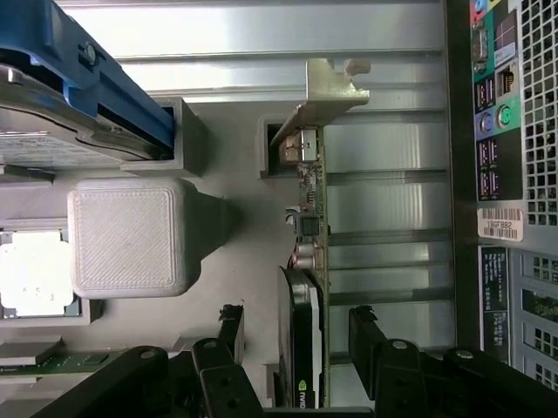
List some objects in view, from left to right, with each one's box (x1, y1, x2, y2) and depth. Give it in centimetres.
- green circuit board: [0, 351, 123, 379], 20.0 cm
- green circuit board: [297, 128, 330, 406], 14.7 cm

